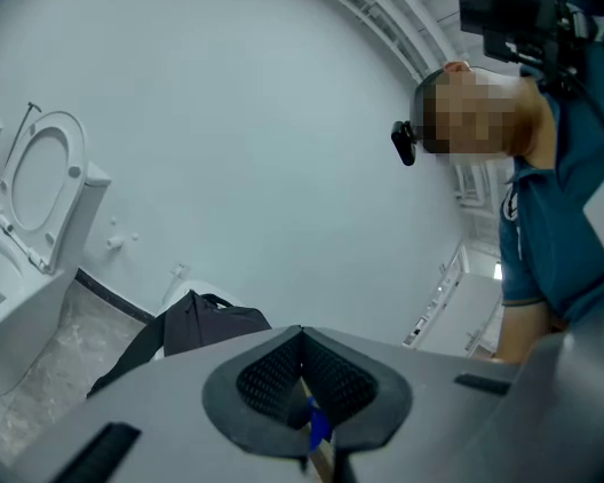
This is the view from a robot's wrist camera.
the point at (308, 298)-the backpack @ (201, 322) closer to camera: The backpack @ (201, 322)
further back: the point at (459, 271) or the point at (352, 280): The point at (459, 271)
the point at (308, 298) / the backpack @ (201, 322) distance: 829 mm
the point at (244, 309) camera distance: 527 mm
the point at (413, 326) behind the point at (349, 157) (depth): 930 mm
the point at (291, 235) depth: 936 mm
